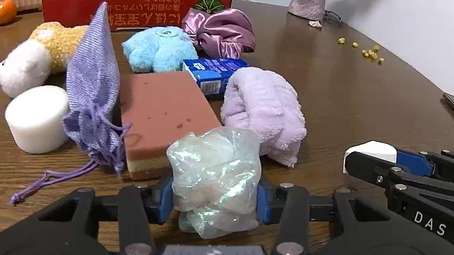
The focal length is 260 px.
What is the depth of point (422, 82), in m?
0.469
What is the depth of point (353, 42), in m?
0.592
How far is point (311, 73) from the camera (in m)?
0.376
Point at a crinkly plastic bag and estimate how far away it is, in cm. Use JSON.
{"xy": [214, 180], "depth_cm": 12.1}
